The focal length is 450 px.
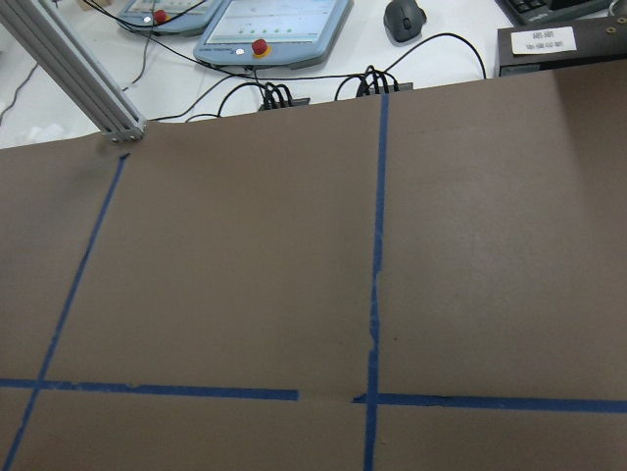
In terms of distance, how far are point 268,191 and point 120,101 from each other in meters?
0.271

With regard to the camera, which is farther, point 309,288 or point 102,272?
point 102,272

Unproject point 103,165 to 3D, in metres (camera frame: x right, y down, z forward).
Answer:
(-0.305, -0.099, 0.653)

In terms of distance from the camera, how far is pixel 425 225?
47.9 centimetres

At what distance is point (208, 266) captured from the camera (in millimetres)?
523

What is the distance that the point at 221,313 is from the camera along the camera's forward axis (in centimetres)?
48.9

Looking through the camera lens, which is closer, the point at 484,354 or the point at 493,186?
the point at 484,354

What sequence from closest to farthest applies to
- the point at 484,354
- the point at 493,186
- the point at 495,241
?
the point at 484,354 < the point at 495,241 < the point at 493,186

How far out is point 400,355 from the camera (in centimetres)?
42.1

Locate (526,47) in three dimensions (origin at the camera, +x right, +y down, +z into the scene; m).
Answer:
(0.284, -0.250, 0.606)

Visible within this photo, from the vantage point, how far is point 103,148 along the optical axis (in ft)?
2.202

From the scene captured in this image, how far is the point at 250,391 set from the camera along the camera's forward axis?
44.0cm

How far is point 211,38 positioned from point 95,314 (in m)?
0.577

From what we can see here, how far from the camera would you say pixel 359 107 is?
58.4 centimetres

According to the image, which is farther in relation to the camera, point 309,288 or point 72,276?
point 72,276

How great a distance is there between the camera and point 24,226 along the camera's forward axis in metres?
0.634

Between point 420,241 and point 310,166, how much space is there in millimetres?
171

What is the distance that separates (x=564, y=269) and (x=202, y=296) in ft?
1.214

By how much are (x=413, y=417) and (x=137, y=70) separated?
0.859 m

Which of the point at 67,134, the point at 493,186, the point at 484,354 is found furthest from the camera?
the point at 67,134

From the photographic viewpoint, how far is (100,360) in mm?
498

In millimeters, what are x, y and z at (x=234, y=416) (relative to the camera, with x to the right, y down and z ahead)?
(-76, 174, 432)

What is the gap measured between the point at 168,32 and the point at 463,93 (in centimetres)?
66.3
